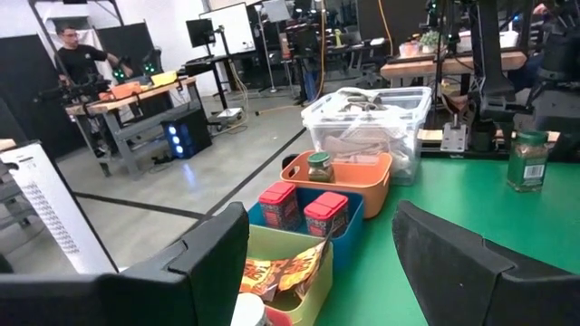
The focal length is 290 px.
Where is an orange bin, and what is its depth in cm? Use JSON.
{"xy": [372, 173], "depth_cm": 62.1}
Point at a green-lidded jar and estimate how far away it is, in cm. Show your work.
Location: (528, 157)
Endpoints: (523, 191), (532, 132)
Size in pixels = √((532 - 523)² + (191 - 132)²) = 60 px
Physical size ≈ 10.8 cm
Distance from the camera = focal length · physical size / size in pixels = 290 · 10.8 / 60 = 52.2 cm
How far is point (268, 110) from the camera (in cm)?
477.4
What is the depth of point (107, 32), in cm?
346.5
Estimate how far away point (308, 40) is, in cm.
388.4
